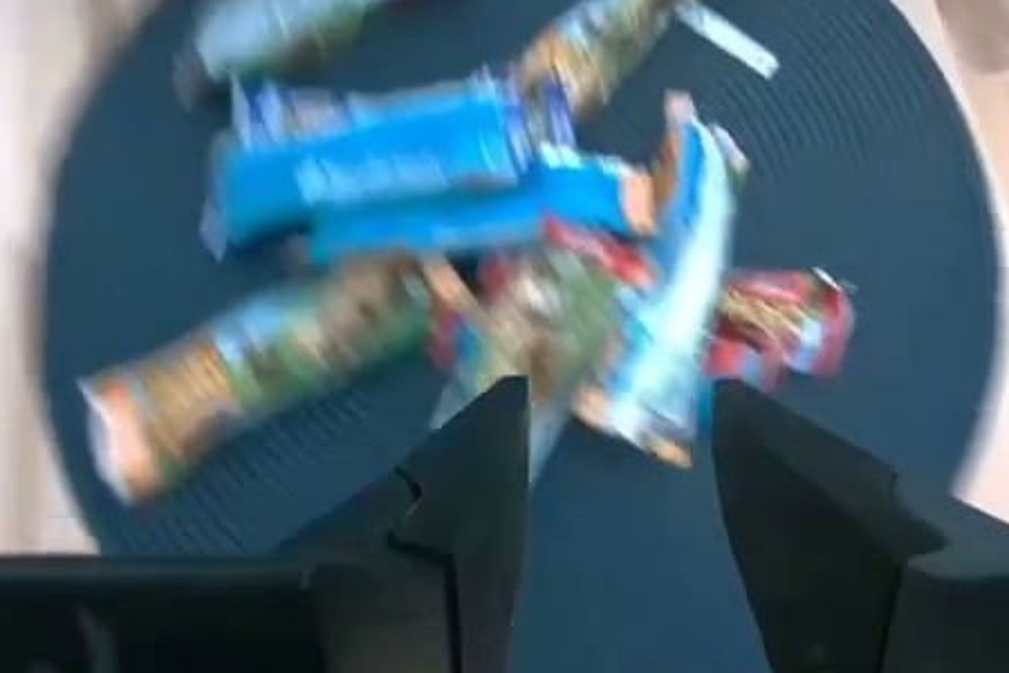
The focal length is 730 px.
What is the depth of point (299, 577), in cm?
3.5
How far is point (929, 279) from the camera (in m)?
0.28
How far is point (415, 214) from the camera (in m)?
0.26
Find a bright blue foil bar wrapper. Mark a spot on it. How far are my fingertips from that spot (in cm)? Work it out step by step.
Where the fingertips would meet: at (621, 405), depth ~ 10.9 cm
Bright blue foil bar wrapper: at (586, 189), depth ~ 25.5 cm
Forward = object depth - fingertip depth = 25.5 - 10.9 = 14.6 cm
Right of the fingertips ~ 0.2 cm
Down from the fingertips ~ -5.1 cm
Total distance = sqrt(forward**2 + right**2 + down**2) = sqrt(14.6**2 + 0.2**2 + (-5.1)**2) = 15.5 cm
